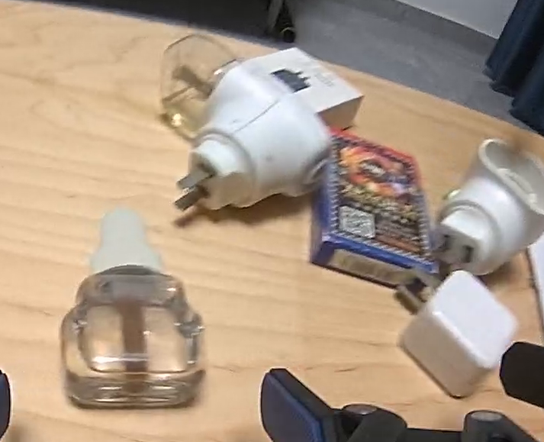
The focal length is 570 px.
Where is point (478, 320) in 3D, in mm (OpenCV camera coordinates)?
(91, 41, 233)

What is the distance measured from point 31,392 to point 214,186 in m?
0.117

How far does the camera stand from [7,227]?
219mm

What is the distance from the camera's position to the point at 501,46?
1.542 m

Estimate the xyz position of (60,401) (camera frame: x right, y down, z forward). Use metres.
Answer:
(-0.070, 0.061, 0.175)

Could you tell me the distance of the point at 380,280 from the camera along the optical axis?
265 millimetres

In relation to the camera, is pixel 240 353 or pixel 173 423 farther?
pixel 240 353

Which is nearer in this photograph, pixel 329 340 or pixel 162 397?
pixel 162 397

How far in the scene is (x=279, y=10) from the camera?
132.2 cm

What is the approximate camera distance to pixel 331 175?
0.934 feet

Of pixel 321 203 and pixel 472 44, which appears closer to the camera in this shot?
pixel 321 203

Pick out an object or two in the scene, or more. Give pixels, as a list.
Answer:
- clear glass bottle (133,340)

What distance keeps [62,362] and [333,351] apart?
109 millimetres

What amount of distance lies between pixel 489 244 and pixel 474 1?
63.80 inches

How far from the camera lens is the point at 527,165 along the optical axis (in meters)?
0.288

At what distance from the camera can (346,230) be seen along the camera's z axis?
0.258 meters

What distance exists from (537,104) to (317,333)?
1440mm

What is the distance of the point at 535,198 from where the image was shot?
0.928 feet
